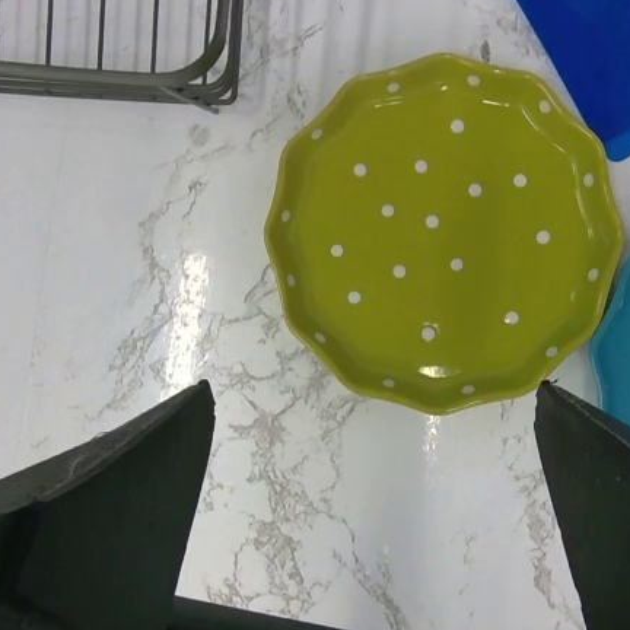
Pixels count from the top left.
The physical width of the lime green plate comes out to 188 millimeters.
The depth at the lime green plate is 327 millimeters.
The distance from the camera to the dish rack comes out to 335 millimeters.
